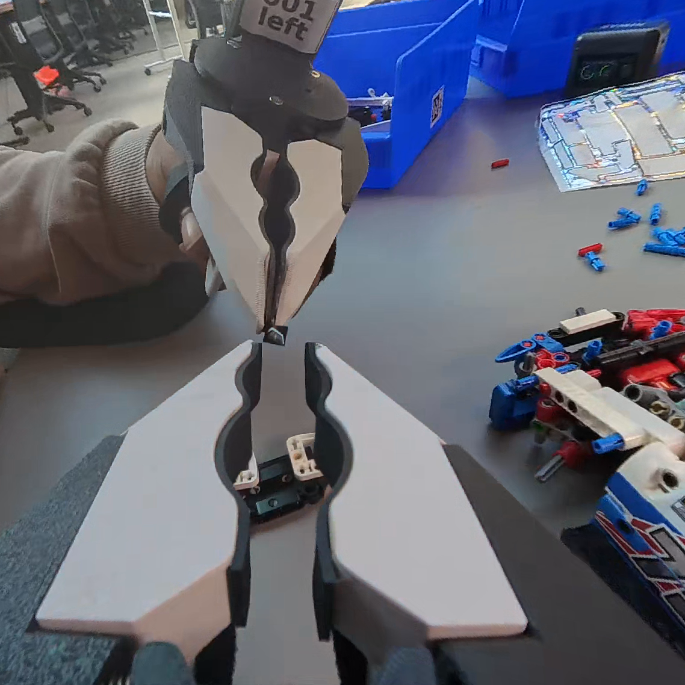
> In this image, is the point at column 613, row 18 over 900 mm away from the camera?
No.
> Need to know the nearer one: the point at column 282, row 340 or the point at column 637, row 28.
The point at column 282, row 340.
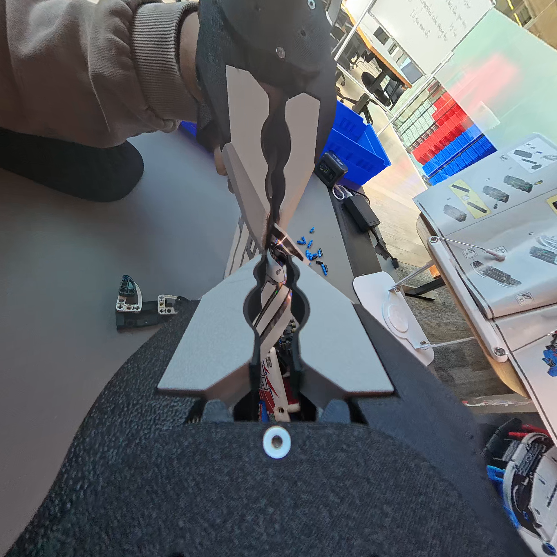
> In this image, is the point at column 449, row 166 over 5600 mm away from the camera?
No.
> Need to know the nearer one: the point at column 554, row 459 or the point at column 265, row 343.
The point at column 265, row 343.
